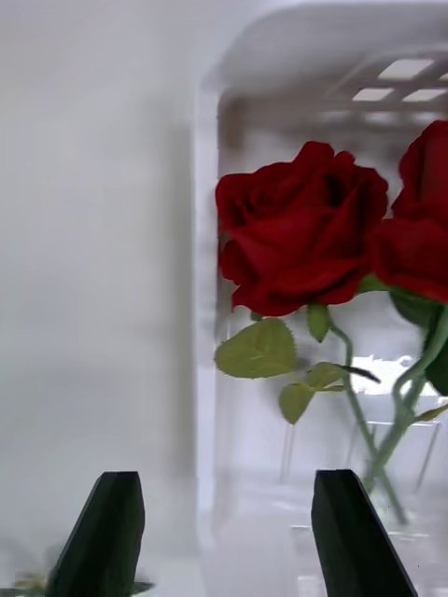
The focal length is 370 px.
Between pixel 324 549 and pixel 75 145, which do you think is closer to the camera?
pixel 324 549

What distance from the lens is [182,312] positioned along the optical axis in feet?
0.864

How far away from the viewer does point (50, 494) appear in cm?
34.4

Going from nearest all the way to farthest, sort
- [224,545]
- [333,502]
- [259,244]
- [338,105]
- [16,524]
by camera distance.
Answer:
[333,502], [259,244], [338,105], [224,545], [16,524]

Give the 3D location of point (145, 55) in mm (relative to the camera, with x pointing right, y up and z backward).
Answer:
(-42, 139, -206)

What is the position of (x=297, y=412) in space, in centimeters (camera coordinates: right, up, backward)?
(5.7, -8.3, -26.8)

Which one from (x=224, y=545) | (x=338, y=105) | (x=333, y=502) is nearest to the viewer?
(x=333, y=502)

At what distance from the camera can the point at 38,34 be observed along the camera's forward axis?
20.6 cm

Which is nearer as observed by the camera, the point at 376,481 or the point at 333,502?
the point at 333,502

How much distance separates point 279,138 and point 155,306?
0.451 feet

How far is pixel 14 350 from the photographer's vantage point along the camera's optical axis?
28.7 centimetres

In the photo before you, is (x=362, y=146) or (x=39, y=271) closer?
(x=362, y=146)

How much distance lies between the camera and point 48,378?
29.4 centimetres

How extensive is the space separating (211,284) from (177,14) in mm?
149

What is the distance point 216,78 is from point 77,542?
0.223 m

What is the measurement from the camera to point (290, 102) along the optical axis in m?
0.203

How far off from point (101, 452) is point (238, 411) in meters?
0.132

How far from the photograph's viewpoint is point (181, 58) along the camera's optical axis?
0.674ft

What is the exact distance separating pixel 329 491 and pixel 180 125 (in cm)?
20.4

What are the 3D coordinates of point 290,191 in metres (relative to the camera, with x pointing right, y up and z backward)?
(0.034, 0.051, -0.172)

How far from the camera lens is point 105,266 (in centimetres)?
25.5

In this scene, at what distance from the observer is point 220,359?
0.205 metres

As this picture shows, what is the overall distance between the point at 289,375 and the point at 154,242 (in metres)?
0.135
